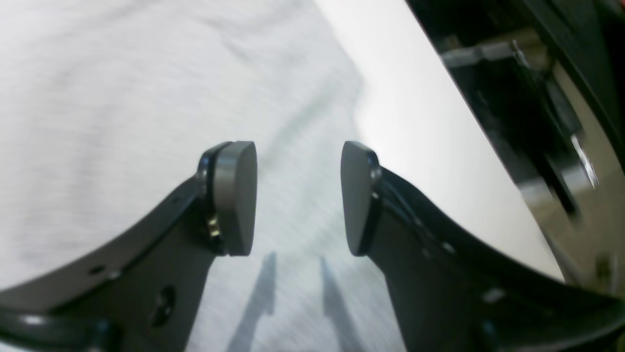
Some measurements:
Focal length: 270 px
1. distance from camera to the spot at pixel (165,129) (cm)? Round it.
Approx. 27 cm
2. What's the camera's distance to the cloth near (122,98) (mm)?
Approx. 270 mm
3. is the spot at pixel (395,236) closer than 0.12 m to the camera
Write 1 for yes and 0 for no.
1
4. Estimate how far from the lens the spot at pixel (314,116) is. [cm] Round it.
Approx. 30 cm
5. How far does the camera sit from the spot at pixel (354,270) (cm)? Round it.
Approx. 25 cm
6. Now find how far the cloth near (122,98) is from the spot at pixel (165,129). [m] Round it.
Approx. 0.06 m
